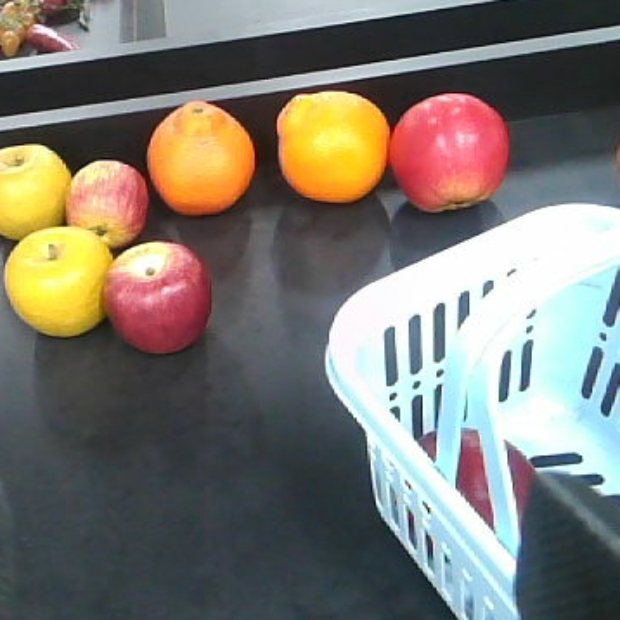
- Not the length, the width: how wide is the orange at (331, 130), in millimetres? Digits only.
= 87
